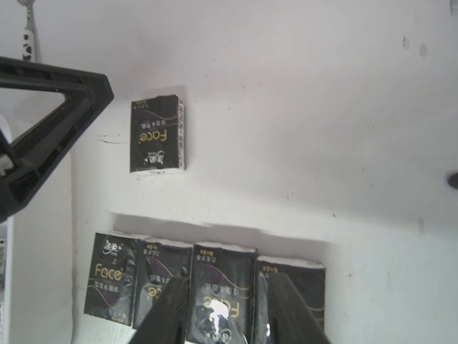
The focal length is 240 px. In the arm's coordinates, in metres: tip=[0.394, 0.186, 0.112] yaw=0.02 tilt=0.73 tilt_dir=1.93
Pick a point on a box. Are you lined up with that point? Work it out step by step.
Box: at (223, 272)
Spot straight below the gripper: (245, 246)
Offset right in the image: about -0.015 m
Offset up in the image: about -0.016 m
Image right, in the arm's axes = (cos(yaw), sin(yaw)) = (cos(0.02), sin(0.02)) = (1.000, 0.020)
Image up, in the arm's axes = (-sin(yaw), cos(yaw)) = (-0.020, 1.000)
Move = offset right * image right + offset up * image up = -0.015 * (1.000, 0.020) + (-0.016) * (-0.020, 1.000) = (-0.015, -0.016) m
Goal = tip + move = (0.394, 0.186) + (-0.015, -0.016) = (0.379, 0.170) m
Distance to move = sqrt((-0.015)^2 + (-0.016)^2) = 0.022 m
Lined up (within 0.02 m)? 0.022 >= 0.02, so no
